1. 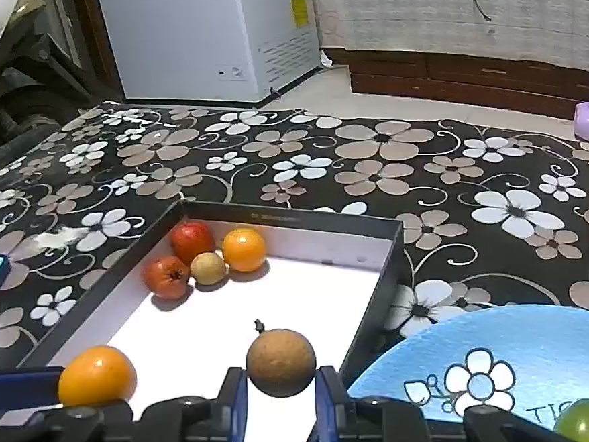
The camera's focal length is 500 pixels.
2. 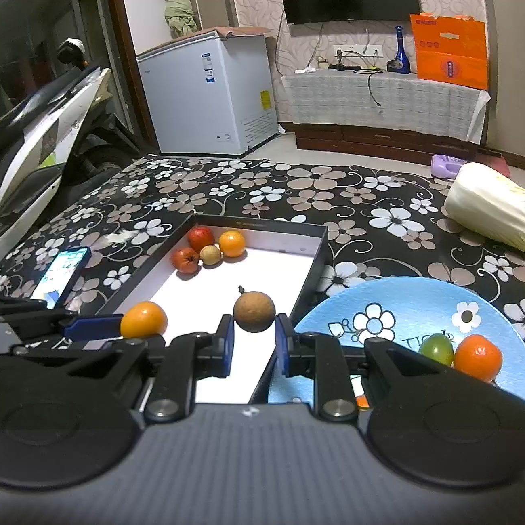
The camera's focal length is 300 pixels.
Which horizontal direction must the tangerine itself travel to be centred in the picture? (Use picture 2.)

Right

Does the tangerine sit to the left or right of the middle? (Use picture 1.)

Left

